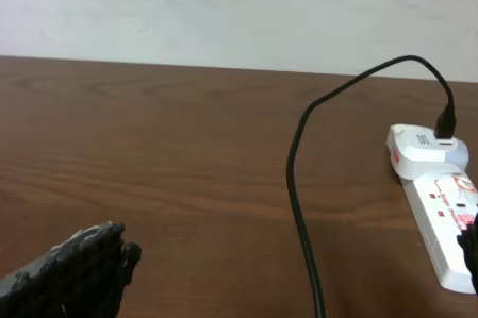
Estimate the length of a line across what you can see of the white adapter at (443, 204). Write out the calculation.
Physical size ≈ 6.3 cm
Edge pixels: (414, 216), (476, 192)
Apparent size = √((476 − 414)² + (216 − 192)²) = 66 px
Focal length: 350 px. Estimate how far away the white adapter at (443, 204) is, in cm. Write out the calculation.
Distance = focal length × physical size ÷ apparent size = 350 × 6.3 ÷ 66 = 33.4 cm
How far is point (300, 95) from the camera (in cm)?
54.0
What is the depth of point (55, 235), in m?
0.29
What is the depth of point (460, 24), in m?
0.56
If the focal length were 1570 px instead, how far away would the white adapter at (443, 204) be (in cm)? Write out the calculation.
Distance = focal length × physical size ÷ apparent size = 1570 × 6.3 ÷ 66 = 149.9 cm
